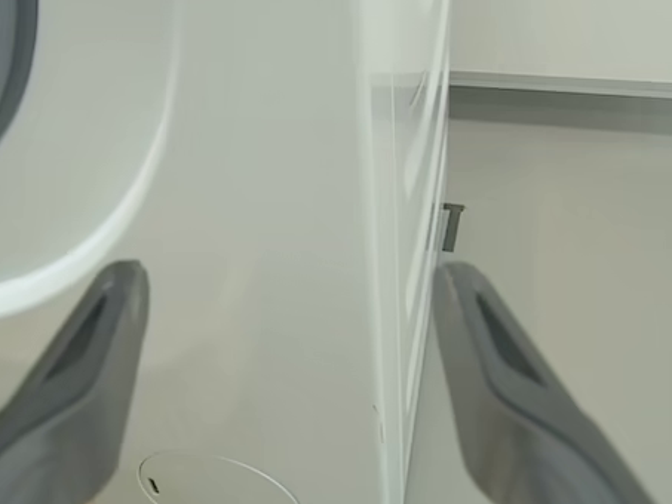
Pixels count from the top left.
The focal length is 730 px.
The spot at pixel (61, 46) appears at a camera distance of 0.271 m.
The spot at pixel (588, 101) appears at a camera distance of 0.937 m.
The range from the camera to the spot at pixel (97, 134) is 0.296 m.
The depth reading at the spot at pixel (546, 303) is 0.686 m.
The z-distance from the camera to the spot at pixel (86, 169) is 0.309 m.
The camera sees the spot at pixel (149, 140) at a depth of 0.287 m.
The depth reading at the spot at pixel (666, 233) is 0.752 m.
